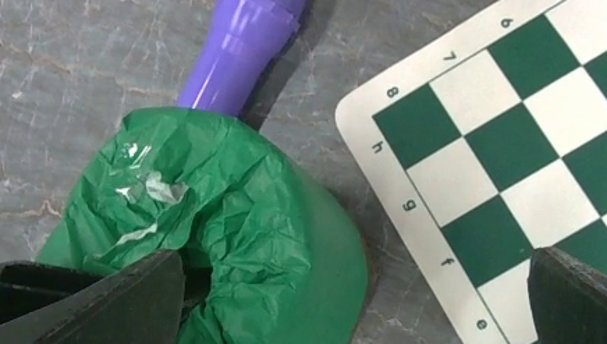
Relative to the camera, the spot at <38, 34> sits at a depth of 423 millimeters.
In this image, the spot at <522, 167> is behind the spot at <343, 230> by roughly 46 millimeters.
When the spot at <217, 293> and the spot at <487, 71> are compared by distance to the camera, the closer is the spot at <217, 293>.
